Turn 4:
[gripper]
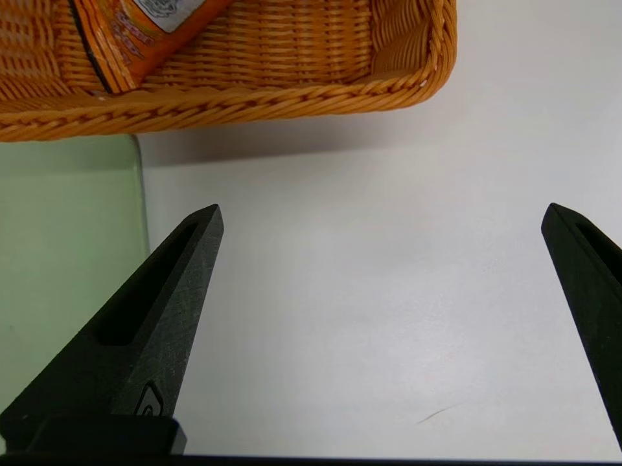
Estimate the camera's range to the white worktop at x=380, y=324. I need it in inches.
12.3
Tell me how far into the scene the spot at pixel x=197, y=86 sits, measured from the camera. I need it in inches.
12.0
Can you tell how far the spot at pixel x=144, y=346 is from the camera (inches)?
2.9
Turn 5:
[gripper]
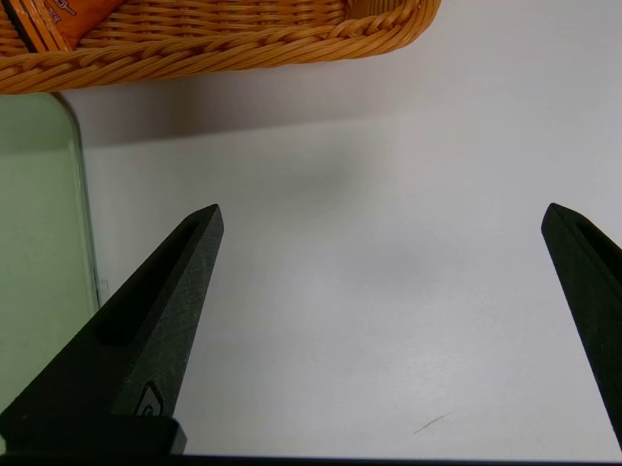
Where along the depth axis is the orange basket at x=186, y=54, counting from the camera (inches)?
7.4
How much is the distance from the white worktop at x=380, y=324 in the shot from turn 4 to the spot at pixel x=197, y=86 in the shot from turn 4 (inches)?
8.6
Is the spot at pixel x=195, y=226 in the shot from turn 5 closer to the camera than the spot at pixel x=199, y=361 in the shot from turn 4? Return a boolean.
true
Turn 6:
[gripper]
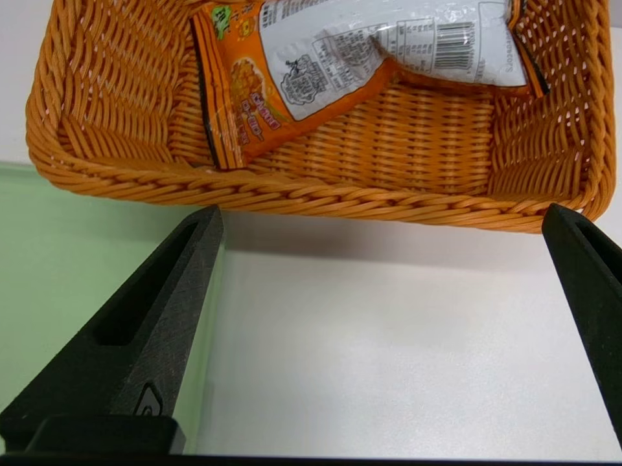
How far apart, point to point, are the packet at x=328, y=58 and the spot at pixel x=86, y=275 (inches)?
8.2
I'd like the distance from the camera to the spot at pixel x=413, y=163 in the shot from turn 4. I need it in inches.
12.3
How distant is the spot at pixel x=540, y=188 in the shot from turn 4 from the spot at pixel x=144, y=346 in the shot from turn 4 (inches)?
12.3
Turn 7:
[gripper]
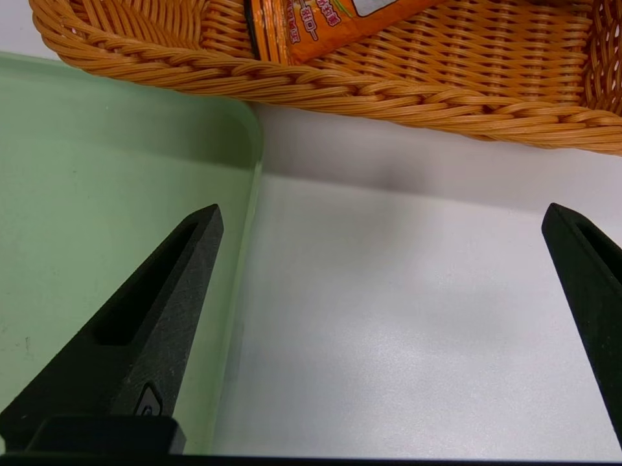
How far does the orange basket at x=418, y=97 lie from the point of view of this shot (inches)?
6.2
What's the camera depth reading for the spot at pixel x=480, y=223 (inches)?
9.3
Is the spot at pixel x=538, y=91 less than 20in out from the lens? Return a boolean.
true
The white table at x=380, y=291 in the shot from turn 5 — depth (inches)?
10.8
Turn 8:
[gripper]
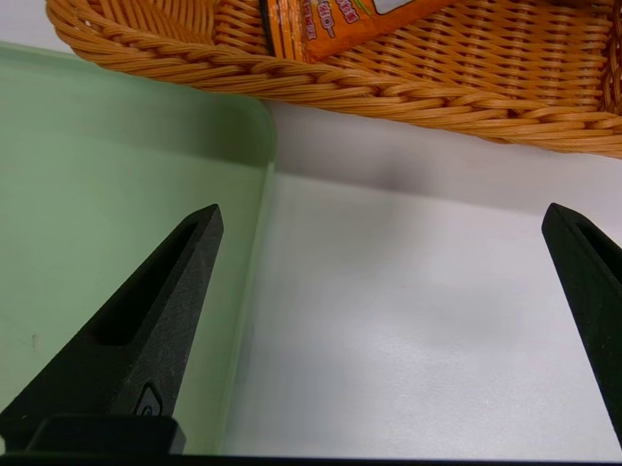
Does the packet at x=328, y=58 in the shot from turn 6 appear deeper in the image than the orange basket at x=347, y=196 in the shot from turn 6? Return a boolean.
true
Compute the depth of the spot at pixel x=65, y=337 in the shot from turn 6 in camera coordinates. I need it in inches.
10.9
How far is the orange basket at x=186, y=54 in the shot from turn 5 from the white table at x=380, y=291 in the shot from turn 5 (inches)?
6.9
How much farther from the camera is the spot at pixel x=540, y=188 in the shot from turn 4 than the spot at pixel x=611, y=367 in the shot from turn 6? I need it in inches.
8.9
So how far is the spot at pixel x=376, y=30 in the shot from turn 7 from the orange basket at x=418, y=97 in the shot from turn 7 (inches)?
3.4
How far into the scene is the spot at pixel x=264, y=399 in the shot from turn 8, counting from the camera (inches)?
8.8
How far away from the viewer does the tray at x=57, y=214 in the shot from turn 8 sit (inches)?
9.5
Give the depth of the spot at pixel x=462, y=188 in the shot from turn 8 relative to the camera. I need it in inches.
9.3
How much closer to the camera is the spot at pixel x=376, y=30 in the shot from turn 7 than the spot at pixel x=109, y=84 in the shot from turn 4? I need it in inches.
2.7
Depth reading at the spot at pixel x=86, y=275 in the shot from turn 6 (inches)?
11.3
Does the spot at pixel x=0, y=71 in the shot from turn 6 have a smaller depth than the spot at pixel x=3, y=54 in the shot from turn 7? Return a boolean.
false
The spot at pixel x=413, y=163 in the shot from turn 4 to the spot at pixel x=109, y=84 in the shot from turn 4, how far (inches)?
8.5
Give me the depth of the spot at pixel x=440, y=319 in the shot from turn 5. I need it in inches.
10.7
